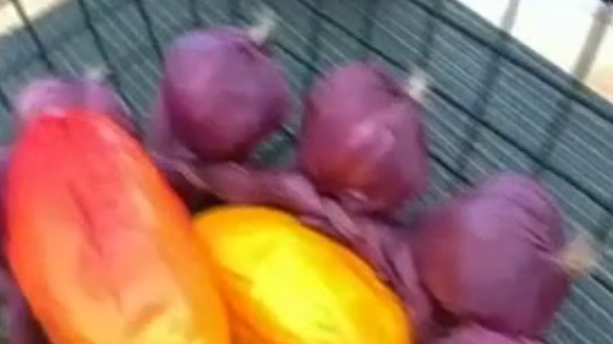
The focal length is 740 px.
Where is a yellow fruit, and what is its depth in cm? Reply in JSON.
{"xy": [311, 306], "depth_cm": 23.6}
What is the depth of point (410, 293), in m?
0.237
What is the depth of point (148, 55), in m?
0.406
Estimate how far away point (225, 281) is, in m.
0.247
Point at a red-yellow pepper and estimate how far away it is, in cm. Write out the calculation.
Location: (107, 286)
Edge pixels: (34, 314), (196, 233)
Span in the image = sqrt((196 - 34)^2 + (314 - 233)^2) = 181 px
Physical span ≈ 5.8 cm
Depth = focal length * physical span / span in the image = 740 * 5.8 / 181 = 23.7 cm
